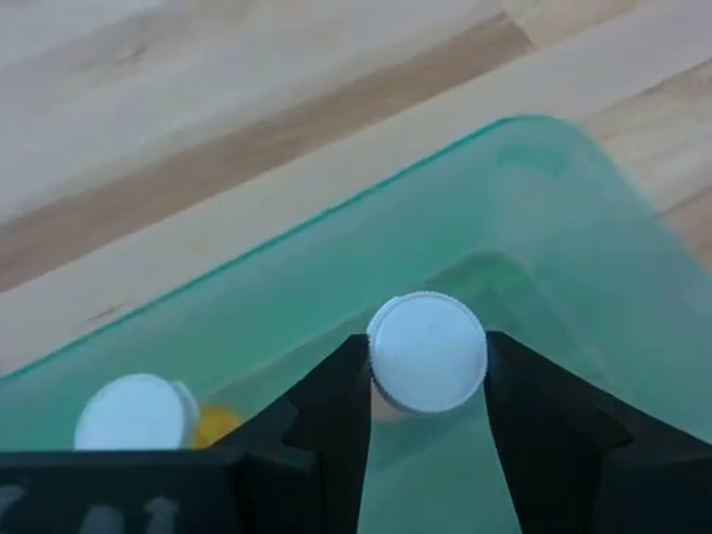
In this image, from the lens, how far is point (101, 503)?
37mm

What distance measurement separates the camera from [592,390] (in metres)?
0.07

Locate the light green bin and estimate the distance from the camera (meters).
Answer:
(600, 223), 0.192 meters

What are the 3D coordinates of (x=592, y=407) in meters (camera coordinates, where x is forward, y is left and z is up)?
(0.067, -0.034, -0.020)

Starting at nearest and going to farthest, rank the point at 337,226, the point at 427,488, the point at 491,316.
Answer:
the point at 427,488 < the point at 491,316 < the point at 337,226

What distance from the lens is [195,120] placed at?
23.9 centimetres

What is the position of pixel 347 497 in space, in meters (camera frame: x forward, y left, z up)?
(0.075, 0.001, -0.036)

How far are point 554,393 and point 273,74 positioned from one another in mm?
220

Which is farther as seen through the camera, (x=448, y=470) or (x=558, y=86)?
(x=558, y=86)

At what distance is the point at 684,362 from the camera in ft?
0.55

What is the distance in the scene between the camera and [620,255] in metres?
0.18

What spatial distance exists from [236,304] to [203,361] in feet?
0.08

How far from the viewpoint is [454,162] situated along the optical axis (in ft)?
0.69

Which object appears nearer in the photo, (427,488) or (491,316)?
(427,488)

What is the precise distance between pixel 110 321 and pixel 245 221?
0.07 m

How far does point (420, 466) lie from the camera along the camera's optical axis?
16.4 centimetres

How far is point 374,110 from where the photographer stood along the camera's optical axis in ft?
0.75

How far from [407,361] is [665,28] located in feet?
0.76
